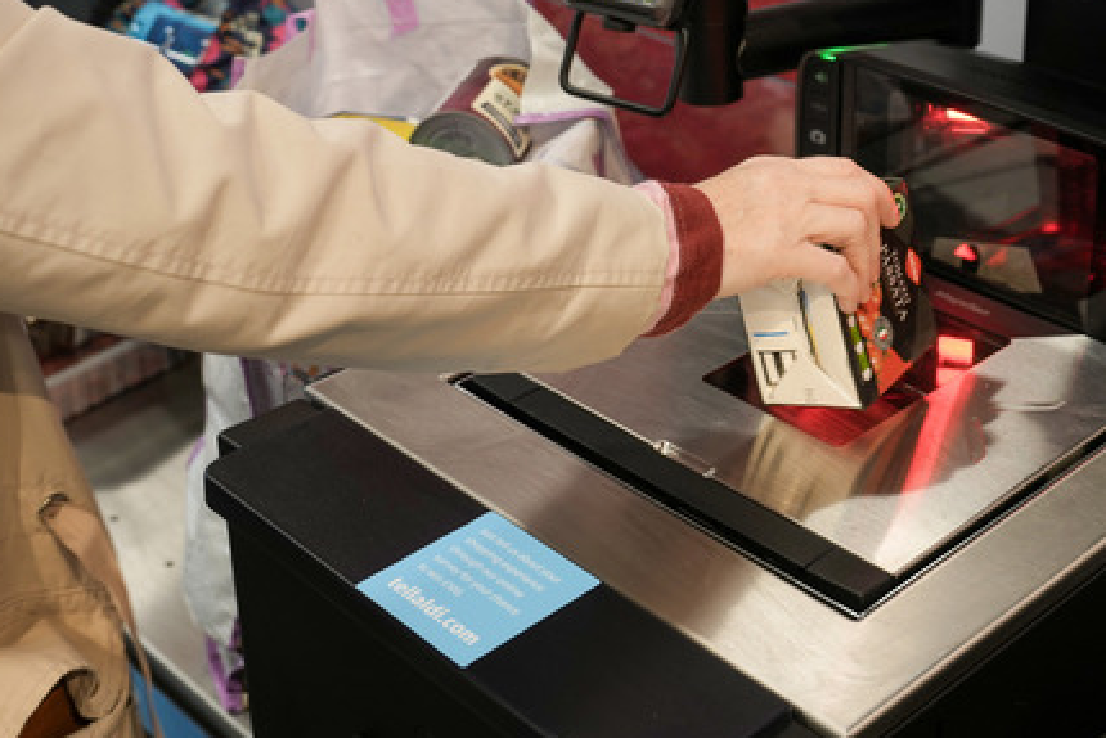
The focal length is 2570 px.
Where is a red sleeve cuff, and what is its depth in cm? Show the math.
Position in the image: (693, 255)
Edges: (685, 322), (695, 189)
Apparent size = √((695 - 685)² + (322 - 189)²) = 133 px
Actual size ≈ 8.5 cm
Depth = focal length × actual size / apparent size = 2570 × 8.5 / 133 = 164.2 cm
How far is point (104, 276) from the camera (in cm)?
145.5
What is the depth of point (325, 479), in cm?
177.6
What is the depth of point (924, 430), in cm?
180.2
